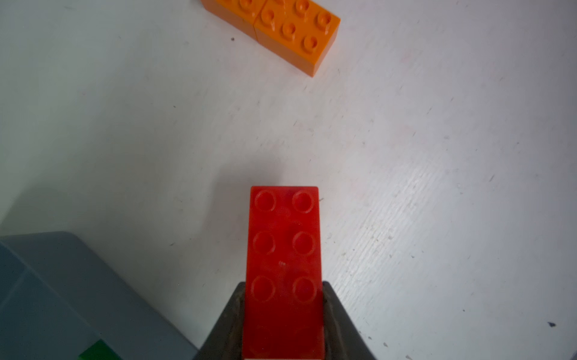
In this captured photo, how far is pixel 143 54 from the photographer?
158 millimetres

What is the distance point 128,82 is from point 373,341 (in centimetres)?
26.5

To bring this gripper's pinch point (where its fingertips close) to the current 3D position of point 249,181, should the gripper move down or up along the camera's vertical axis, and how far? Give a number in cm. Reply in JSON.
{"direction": "up", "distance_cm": 4.8}

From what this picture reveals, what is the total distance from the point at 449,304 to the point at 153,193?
0.24m

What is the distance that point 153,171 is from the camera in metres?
0.16

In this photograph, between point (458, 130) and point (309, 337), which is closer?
point (309, 337)

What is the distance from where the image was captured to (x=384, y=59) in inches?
5.73

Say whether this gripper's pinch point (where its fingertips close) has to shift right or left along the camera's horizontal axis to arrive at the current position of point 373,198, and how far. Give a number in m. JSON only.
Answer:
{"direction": "right", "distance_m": 0.064}

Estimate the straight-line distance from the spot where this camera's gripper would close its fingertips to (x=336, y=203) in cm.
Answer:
7.4

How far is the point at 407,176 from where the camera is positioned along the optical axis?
0.480ft

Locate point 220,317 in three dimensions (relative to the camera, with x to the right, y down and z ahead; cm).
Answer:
(-2.3, 4.7, 7.2)

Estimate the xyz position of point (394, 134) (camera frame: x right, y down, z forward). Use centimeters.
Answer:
(7.9, -2.9, 14.6)

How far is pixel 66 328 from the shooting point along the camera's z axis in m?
0.17

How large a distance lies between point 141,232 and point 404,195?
0.20 metres

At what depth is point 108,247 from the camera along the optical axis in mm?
163

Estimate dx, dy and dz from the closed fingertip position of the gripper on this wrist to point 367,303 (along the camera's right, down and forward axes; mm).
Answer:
(61, 37, 55)

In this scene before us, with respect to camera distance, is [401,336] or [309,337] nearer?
[309,337]

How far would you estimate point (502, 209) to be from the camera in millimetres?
142

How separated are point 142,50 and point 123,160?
0.08 meters

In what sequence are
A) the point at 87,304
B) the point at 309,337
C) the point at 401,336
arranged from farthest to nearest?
1. the point at 401,336
2. the point at 87,304
3. the point at 309,337

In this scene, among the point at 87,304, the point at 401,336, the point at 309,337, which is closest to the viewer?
the point at 309,337

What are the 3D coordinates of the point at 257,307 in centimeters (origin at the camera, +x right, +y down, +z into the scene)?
(-1.1, 4.8, 7.9)

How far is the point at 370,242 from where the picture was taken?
149 mm

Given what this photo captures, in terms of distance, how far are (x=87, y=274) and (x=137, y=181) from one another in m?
0.07

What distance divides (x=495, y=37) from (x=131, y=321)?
31.0cm

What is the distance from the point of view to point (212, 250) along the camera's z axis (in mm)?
157
